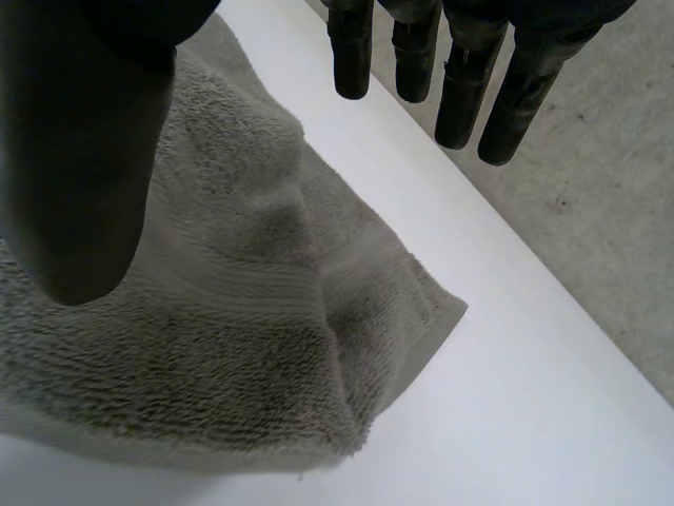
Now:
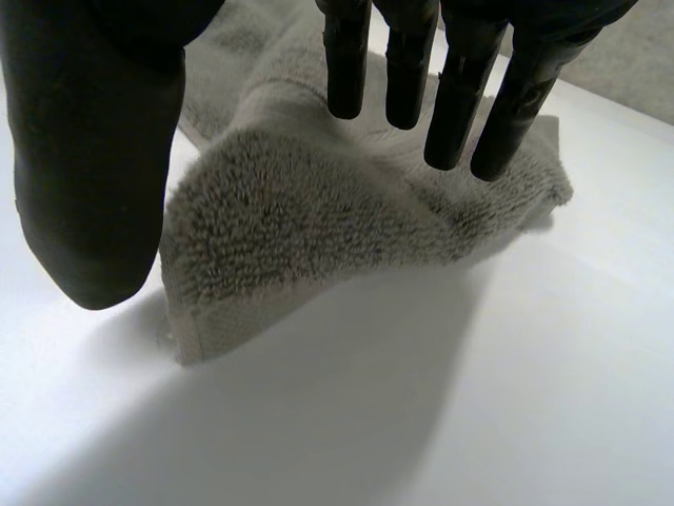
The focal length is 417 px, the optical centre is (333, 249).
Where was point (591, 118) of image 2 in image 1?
[525, 299]
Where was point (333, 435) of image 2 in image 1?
out of view
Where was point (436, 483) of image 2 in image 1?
out of view
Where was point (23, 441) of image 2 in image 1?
out of view
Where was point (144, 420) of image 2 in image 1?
out of view
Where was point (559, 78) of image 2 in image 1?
[522, 239]
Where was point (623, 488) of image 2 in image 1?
out of view
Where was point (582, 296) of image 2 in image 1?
out of view
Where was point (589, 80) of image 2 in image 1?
[547, 254]
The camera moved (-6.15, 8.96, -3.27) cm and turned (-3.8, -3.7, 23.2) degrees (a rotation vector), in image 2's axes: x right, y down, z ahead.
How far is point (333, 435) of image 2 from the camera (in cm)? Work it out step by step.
In image 1: out of view, so can't triangulate
Estimated depth ≈ 20.9 cm
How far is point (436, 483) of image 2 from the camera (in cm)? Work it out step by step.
In image 1: out of view, so can't triangulate
Estimated depth ≈ 20.4 cm
